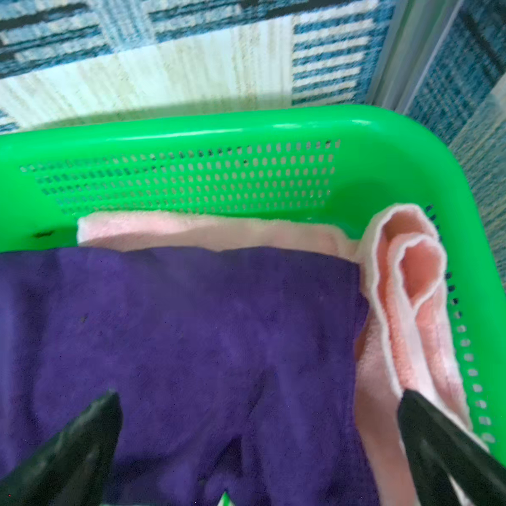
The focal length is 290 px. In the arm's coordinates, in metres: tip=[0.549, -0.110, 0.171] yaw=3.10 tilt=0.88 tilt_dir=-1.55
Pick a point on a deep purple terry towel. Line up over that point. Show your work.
Deep purple terry towel: at (218, 338)
Going straight down, the gripper lands at: (266, 397)
Error right in the image: about -0.032 m
Error up in the image: about 0.034 m
Image right, in the arm's axes = (cos(yaw), sin(yaw)) = (cos(3.10), sin(3.10)) = (-0.999, 0.042)
Image up, in the arm's axes = (-sin(yaw), cos(yaw)) = (-0.042, -0.999)
Move = error right * image right + error up * image up = -0.032 * (-0.999, 0.042) + 0.034 * (-0.042, -0.999) = (0.031, -0.035) m
Goal = tip + move = (0.549, -0.110) + (0.031, -0.035) = (0.580, -0.145) m
Distance to move = sqrt(0.031^2 + (-0.035)^2) = 0.047 m
Already lined up (within 0.02 m)? 0.047 >= 0.02, so no
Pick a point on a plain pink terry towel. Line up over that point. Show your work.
Plain pink terry towel: at (406, 353)
Going straight down, the gripper lands at: (266, 397)
Error right in the image: about 0.075 m
Error up in the image: about 0.021 m
Image right, in the arm's axes = (cos(yaw), sin(yaw)) = (cos(3.10), sin(3.10)) = (-0.999, 0.042)
Image up, in the arm's axes = (-sin(yaw), cos(yaw)) = (-0.042, -0.999)
Move = error right * image right + error up * image up = 0.075 * (-0.999, 0.042) + 0.021 * (-0.042, -0.999) = (-0.076, -0.018) m
Goal = tip + move = (0.549, -0.110) + (-0.076, -0.018) = (0.473, -0.128) m
Distance to move = sqrt((-0.076)^2 + (-0.018)^2) = 0.078 m
Already lined up (within 0.02 m)? 0.078 >= 0.02, so no
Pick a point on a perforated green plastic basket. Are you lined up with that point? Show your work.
Perforated green plastic basket: at (324, 164)
Going straight down, the gripper lands at: (266, 397)
Error right in the image: about 0.048 m
Error up in the image: about 0.152 m
Image right, in the arm's axes = (cos(yaw), sin(yaw)) = (cos(3.10), sin(3.10)) = (-0.999, 0.042)
Image up, in the arm's axes = (-sin(yaw), cos(yaw)) = (-0.042, -0.999)
Move = error right * image right + error up * image up = 0.048 * (-0.999, 0.042) + 0.152 * (-0.042, -0.999) = (-0.054, -0.150) m
Goal = tip + move = (0.549, -0.110) + (-0.054, -0.150) = (0.495, -0.260) m
Distance to move = sqrt((-0.054)^2 + (-0.150)^2) = 0.159 m
Lined up (within 0.02 m)? 0.159 >= 0.02, so no
